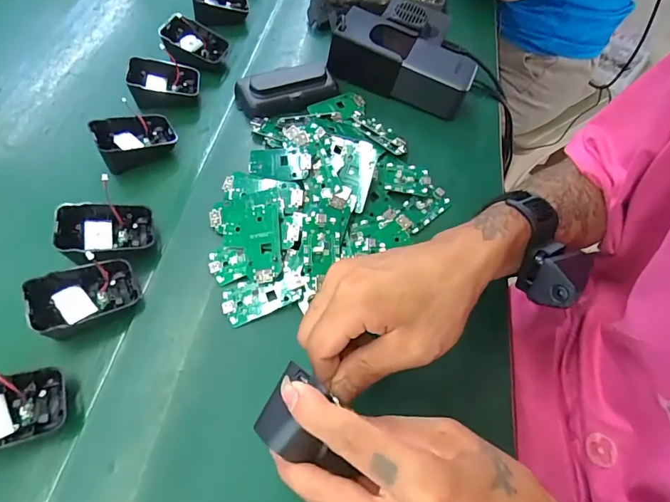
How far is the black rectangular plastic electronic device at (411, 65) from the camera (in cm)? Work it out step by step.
Edge pixels: (335, 25), (475, 78)
Actual size ≈ 16.7 cm
Size in pixels = √((475 - 335)² + (78 - 25)²) = 150 px
Focal length ≈ 430 px
Depth = focal length · actual size / size in pixels = 430 · 16.7 / 150 = 47.9 cm
